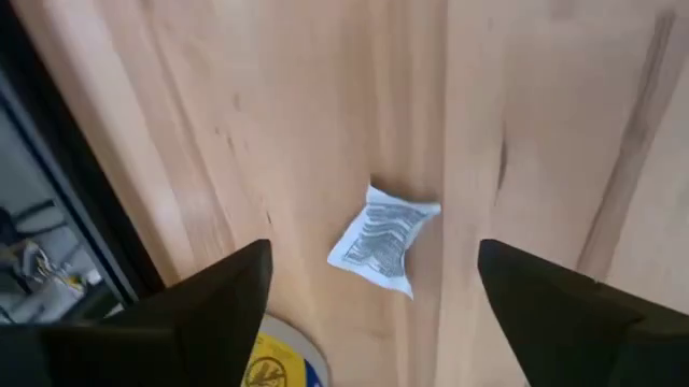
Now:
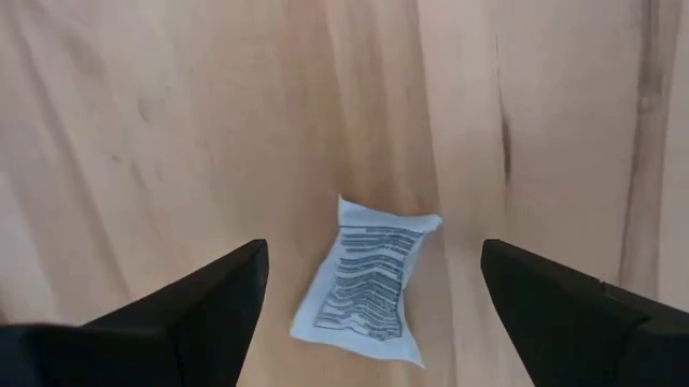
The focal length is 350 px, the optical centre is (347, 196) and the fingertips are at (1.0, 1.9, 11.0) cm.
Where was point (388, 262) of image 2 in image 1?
[399, 229]
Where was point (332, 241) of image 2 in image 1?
[360, 209]
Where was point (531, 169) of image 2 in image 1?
[520, 182]
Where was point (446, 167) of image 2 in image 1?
[452, 171]
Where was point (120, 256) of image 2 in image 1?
[219, 196]
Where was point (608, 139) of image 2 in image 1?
[589, 170]
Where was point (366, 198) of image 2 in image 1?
[389, 185]
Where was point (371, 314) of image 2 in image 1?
[383, 259]
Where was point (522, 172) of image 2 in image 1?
[512, 185]
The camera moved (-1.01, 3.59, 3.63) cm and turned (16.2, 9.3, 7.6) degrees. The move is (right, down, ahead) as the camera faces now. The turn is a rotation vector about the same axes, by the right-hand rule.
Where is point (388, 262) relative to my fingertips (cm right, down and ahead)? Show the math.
In image 1: (399, 229)
Lens distortion: small
With the camera's turn undone = (399, 229) rotated by (-16.2, -9.3, -7.6) degrees = (354, 329)
Shift in y = 329 - 262 = 67 px
Pixels from centre = 329 - 196 = 133 px
Depth = (focal length * move down - pixels from centre * move ahead) / shift = (350 * 3.59 - 133 * 3.63) / 67 = (1256.5 - 482.79) / 67 = 773.71 / 67 = 11.5 cm
Right of the camera = (x - centre x) * depth / focal length = (388 - 347) * 11.5 / 350 = 1.3 cm
Down from the camera = (y - centre y) * depth / focal length = (262 - 196) * 11.5 / 350 = 2.2 cm
Offset = (right, down, depth) - fingertips = (1.3, 2.2, 11.5) - (1.0, 1.9, 11.0) = (0.3, 0.3, 0.5) cm
Between the fingers? maybe
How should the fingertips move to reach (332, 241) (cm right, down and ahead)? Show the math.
In image 1: (360, 209)
Lens distortion: small
With the camera's turn undone = (360, 209) rotated by (-16.2, -9.3, -7.6) degrees = (311, 314)
Shift in y = 314 - 241 = 73 px
Pixels from centre = 314 - 196 = 118 px
Depth = (focal length * move down - pixels from centre * move ahead) / shift = (350 * 3.59 - 118 * 3.63) / 73 = (1256.5 - 428.34) / 73 = 828.16 / 73 = 11.3 cm
Right of the camera = (x - centre x) * depth / focal length = (332 - 347) * 11.3 / 350 = -0.5 cm
Down from the camera = (y - centre y) * depth / focal length = (241 - 196) * 11.3 / 350 = 1.5 cm
Offset = (right, down, depth) - fingertips = (-0.5, 1.5, 11.3) - (1.0, 1.9, 11.0) = (-1.5, -0.4, 0.3) cm
Between the fingers? maybe
